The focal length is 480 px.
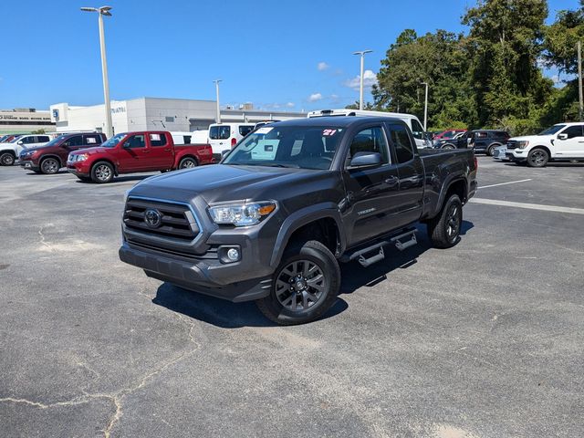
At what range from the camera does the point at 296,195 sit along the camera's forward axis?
413 cm

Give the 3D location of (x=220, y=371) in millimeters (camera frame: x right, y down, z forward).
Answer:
(-521, 1113, 3504)

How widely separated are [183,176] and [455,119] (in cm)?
5337

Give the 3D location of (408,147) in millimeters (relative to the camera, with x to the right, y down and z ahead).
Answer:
(1448, -892, 5992)

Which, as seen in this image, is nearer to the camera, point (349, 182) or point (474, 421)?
point (474, 421)

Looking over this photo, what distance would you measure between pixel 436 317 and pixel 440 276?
4.36 ft

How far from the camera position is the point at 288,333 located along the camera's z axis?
416 cm

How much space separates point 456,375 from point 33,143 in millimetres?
30595

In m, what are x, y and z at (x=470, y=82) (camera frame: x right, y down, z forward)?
(17.27, -13.20, 46.59)

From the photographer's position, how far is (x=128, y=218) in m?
4.44

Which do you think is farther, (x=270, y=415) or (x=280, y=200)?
(x=280, y=200)

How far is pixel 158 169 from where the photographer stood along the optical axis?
17656mm

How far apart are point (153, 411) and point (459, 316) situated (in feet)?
9.42

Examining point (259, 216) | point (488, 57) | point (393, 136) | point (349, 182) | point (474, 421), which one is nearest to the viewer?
point (474, 421)

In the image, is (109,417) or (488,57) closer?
(109,417)

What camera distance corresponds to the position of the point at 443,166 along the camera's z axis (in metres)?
6.63

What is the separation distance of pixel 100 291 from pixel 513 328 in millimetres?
4164

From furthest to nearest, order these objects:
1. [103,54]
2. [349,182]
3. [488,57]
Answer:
[488,57] > [103,54] > [349,182]

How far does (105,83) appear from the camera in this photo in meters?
25.8

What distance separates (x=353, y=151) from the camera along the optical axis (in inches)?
196

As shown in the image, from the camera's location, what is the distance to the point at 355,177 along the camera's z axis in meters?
4.80

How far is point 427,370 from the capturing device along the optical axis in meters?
3.49

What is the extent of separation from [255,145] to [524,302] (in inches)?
131
